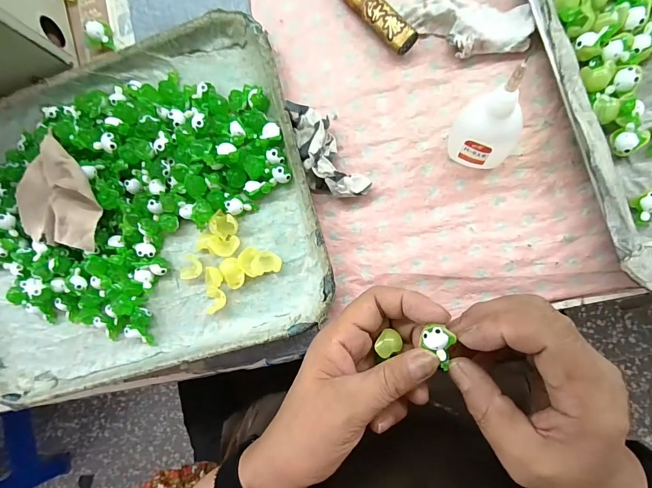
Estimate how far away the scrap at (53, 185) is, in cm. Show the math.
Opposite edges: (49, 132), (49, 244)
Physical span: about 9.2 cm
Apparent span = 244 - 132 = 112 px
Focal length: about 360 px
Distance from the camera = focal length * physical span / apparent span = 360 * 9.2 / 112 = 29.6 cm
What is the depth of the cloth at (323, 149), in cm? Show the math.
Opposite edges: (288, 100), (345, 197)
Physical span: about 8.9 cm
Apparent span = sqrt((345 - 288)^2 + (197 - 100)^2) = 113 px
Distance from the camera = focal length * physical span / apparent span = 360 * 8.9 / 113 = 28.4 cm
